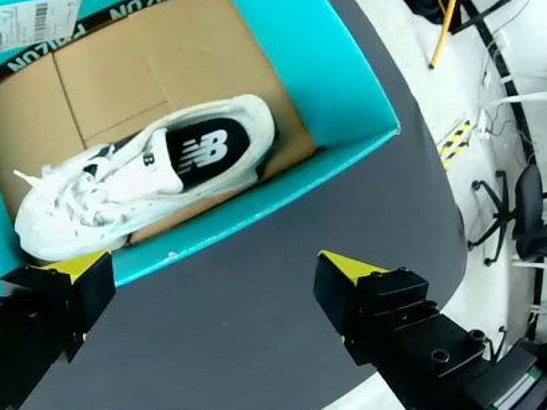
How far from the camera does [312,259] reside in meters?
0.37

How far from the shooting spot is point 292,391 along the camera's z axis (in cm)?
37.3

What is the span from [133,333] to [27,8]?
1.307ft

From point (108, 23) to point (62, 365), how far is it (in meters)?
0.48

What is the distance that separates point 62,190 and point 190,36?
24.2cm

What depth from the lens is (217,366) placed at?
336mm

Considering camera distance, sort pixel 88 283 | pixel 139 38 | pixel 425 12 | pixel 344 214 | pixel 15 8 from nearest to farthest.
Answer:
pixel 88 283 < pixel 15 8 < pixel 139 38 < pixel 344 214 < pixel 425 12

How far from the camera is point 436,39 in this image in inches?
58.67

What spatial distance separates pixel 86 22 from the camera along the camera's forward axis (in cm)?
23.0

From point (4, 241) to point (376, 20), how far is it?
1816mm

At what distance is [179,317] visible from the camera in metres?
0.32

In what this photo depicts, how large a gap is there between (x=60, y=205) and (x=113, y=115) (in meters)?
0.13

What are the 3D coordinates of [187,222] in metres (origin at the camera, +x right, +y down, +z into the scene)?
(-0.088, 0.019, 0.286)

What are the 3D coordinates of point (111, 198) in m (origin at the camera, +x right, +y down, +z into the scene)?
(-0.134, -0.002, 0.209)

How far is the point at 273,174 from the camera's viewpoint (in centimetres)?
33.6

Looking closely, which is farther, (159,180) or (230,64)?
(230,64)

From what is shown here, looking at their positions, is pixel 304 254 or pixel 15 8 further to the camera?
pixel 304 254

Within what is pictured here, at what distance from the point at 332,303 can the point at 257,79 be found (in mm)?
297

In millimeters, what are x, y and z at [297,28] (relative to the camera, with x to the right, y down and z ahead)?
(31, -173, 244)

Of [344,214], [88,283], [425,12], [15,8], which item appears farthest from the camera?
[425,12]

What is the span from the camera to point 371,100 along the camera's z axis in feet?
0.73

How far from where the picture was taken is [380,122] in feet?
0.74
